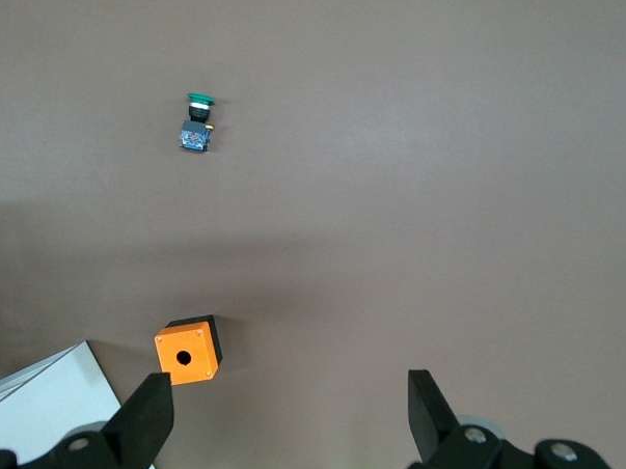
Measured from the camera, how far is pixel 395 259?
2.033 feet

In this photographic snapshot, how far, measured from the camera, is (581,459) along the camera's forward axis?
0.09 meters

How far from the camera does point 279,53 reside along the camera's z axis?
1.901 feet

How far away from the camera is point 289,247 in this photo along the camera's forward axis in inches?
24.45

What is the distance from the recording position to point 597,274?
61.4cm

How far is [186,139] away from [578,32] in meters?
0.58

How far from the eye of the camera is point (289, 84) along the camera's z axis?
0.59m

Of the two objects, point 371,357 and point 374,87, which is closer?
point 374,87

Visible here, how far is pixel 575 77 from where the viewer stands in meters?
0.57

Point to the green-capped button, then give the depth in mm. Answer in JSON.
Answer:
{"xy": [197, 122], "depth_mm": 578}

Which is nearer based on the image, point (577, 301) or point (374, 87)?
point (374, 87)

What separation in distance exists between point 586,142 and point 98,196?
740mm

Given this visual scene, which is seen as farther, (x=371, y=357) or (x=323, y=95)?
(x=371, y=357)

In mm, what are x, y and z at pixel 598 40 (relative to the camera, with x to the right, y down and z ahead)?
(409, -278, 564)

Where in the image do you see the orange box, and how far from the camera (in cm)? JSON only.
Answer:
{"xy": [187, 356], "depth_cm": 59.5}

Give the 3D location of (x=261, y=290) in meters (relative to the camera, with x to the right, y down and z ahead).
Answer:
(-0.081, 0.087, 0.632)

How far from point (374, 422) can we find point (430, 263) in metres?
0.28

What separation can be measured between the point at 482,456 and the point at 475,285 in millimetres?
568

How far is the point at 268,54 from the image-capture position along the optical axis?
22.84 inches
